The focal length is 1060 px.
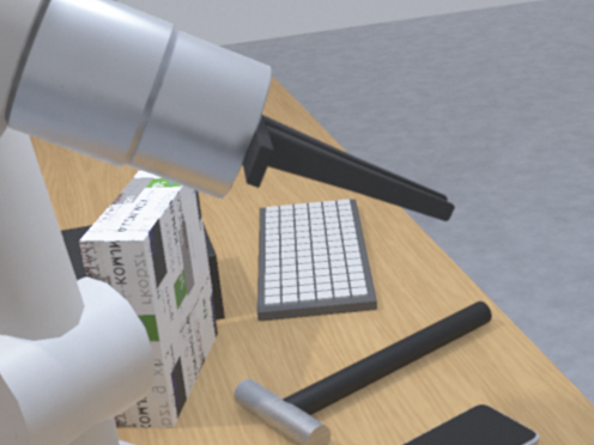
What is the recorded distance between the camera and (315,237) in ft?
4.281

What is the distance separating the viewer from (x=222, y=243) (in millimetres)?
1358

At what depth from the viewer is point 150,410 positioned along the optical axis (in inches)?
38.31

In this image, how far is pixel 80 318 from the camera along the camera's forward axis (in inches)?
31.00

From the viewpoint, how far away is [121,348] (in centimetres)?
79.4

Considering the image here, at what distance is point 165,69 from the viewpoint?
0.449 m

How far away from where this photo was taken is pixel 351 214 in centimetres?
136.1

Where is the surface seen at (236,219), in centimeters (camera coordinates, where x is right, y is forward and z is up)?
(-8.1, 142.8, 0.4)

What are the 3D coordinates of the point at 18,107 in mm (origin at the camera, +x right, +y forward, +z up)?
(-116, 445, 48)

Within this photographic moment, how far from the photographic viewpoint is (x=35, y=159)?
0.768 meters

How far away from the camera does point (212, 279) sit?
114.5 cm
